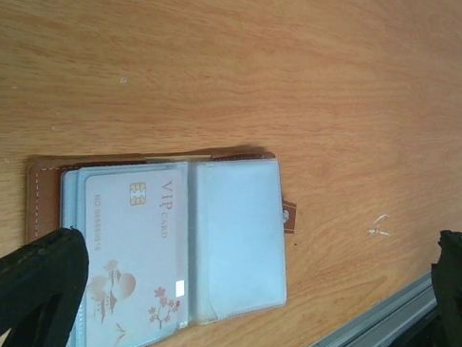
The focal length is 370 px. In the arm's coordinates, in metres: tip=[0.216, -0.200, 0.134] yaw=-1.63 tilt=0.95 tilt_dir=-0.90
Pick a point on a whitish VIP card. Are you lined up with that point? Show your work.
Whitish VIP card: pixel (137, 256)
Going straight down, the gripper lands at: (85, 210)
Gap right in the picture ≈ 0.027 m
Gap up in the picture ≈ -0.024 m
Picture right, in the arm's axes = (cos(yaw), sin(yaw)) = (cos(-1.63), sin(-1.63)) = (-0.059, -0.998)
Picture up, in the arm's axes = (-sin(yaw), cos(yaw)) = (0.998, -0.059)
Move = gap right × picture right + gap up × picture up = 0.027 × (-0.059, -0.998) + (-0.024) × (0.998, -0.059) = (-0.026, -0.026) m
New position = tip + move = (0.216, -0.200) + (-0.026, -0.026) = (0.190, -0.226) m
Length of the move = √((-0.026)² + (-0.026)²) = 0.037 m
Lined up (within 0.02 m)? 0.037 ≥ 0.02, so no
